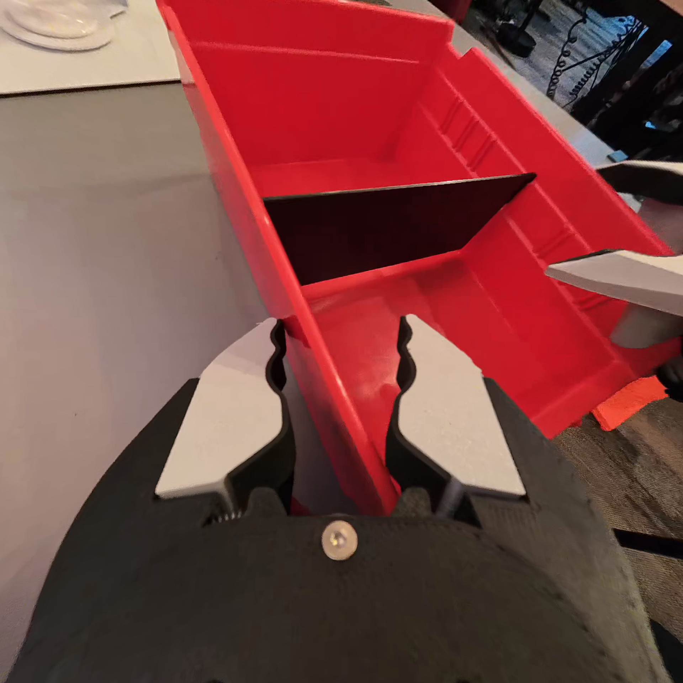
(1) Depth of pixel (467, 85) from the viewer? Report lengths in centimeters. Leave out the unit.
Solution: 21.7
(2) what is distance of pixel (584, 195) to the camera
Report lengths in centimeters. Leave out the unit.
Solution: 18.0
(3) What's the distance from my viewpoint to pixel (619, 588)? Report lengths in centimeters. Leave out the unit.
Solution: 4.7
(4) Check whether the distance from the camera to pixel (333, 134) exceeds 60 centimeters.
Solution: no
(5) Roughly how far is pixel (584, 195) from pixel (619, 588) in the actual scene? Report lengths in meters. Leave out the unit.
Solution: 0.216
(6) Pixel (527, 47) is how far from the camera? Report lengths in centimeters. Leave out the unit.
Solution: 257.4
